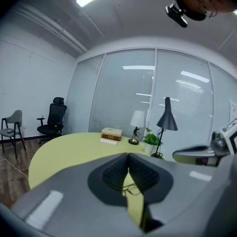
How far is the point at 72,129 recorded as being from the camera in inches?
65.49

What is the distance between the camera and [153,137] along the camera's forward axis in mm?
532

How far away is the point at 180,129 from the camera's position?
2.512 ft

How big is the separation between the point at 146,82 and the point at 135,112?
1.979 feet

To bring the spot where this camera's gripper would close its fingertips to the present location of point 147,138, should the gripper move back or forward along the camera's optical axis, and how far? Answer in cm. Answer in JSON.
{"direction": "forward", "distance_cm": 43.7}

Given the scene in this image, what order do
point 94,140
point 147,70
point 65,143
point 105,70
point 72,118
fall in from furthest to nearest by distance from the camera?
1. point 72,118
2. point 105,70
3. point 147,70
4. point 94,140
5. point 65,143

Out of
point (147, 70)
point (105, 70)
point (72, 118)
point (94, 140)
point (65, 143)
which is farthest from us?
point (72, 118)

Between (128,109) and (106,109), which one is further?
(106,109)

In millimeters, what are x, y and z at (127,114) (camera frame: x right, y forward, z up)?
(141, 1084, 55)

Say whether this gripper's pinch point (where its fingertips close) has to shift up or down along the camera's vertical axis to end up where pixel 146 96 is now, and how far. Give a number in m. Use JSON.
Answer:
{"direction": "up", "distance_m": 0.386}

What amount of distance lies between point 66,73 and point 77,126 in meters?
1.596

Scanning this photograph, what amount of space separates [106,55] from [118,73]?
0.678 meters

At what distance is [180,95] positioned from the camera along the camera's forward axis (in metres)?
0.762

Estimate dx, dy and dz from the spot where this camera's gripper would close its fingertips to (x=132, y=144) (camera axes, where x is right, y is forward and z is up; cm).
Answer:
(13.3, 62.8, -23.4)

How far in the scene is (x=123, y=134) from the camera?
3.625ft

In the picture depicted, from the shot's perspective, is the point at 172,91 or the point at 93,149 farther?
the point at 172,91

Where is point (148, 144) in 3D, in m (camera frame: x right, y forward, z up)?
(0.252, 0.535, -0.223)

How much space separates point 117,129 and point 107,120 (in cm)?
39.4

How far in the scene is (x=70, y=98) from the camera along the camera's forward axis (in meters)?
1.717

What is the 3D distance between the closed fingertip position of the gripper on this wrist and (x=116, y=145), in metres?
0.583

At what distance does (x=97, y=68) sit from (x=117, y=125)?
53.69 inches

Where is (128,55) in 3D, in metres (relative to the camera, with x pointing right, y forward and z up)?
(0.165, 1.081, 1.232)

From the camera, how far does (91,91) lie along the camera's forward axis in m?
1.390

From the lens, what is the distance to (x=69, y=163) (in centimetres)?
30.4

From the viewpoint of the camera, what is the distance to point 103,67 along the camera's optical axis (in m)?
1.290

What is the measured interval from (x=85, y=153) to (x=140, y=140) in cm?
79.0

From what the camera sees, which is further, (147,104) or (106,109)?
(106,109)
